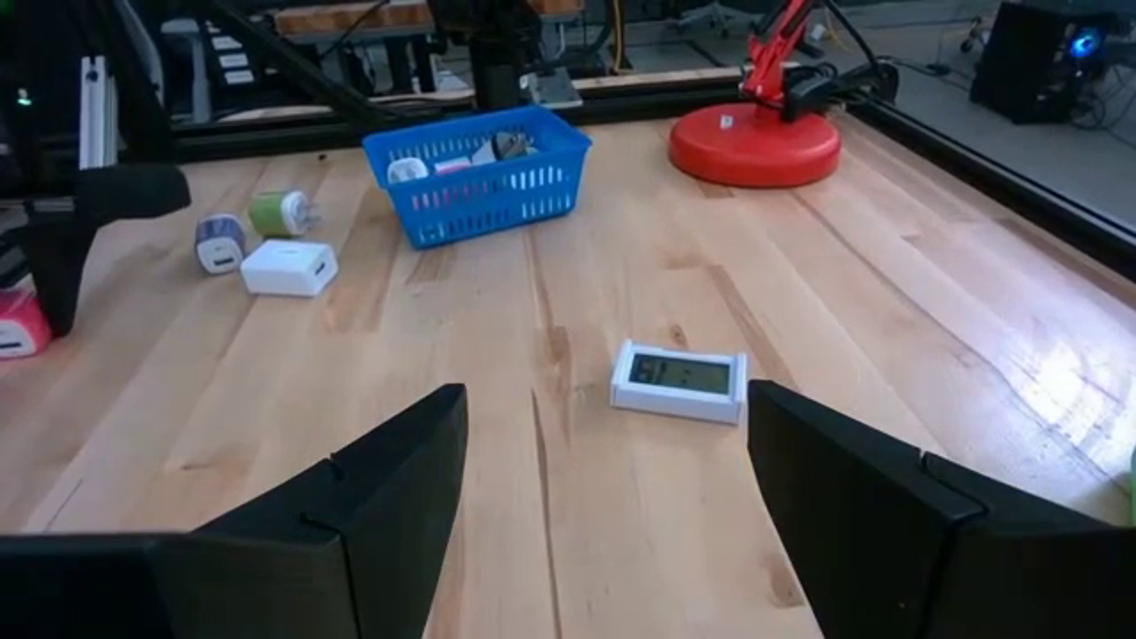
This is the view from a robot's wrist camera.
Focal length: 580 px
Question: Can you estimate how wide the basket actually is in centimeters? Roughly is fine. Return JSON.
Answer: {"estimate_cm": 14}

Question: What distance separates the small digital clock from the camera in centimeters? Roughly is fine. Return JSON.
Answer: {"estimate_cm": 28}

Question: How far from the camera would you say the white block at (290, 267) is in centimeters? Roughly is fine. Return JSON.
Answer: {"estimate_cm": 37}

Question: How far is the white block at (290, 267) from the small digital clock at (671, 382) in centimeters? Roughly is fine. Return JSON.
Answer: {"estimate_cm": 25}

